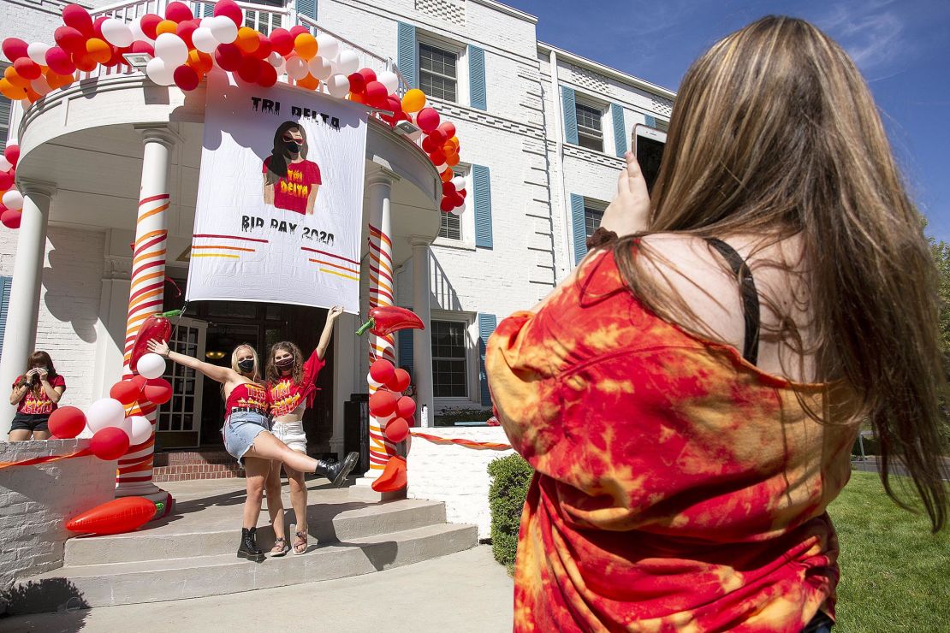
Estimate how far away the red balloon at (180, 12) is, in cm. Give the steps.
Edge pixels: (164, 13), (192, 13)
Real size ~ 30.2 cm
Apparent size = 192 - 164 = 28 px
Focal length ~ 560 px
Distance from the camera = focal length * real size / apparent size = 560 * 30.2 / 28 = 604.0 cm
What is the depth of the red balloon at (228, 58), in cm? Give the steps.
Edge pixels: (231, 43), (231, 72)
Real size ~ 30.3 cm
Apparent size = 72 - 43 = 29 px
Distance from the camera = focal length * real size / apparent size = 560 * 30.3 / 29 = 585.1 cm
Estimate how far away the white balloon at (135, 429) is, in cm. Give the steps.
Edge pixels: (121, 426), (153, 426)
Real size ~ 29.2 cm
Apparent size = 153 - 121 = 32 px
Distance from the camera = focal length * real size / apparent size = 560 * 29.2 / 32 = 511.0 cm
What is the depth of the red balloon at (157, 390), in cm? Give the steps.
Edge pixels: (142, 391), (172, 391)
Real size ~ 29.6 cm
Apparent size = 172 - 142 = 30 px
Distance from the camera = focal length * real size / apparent size = 560 * 29.6 / 30 = 552.5 cm
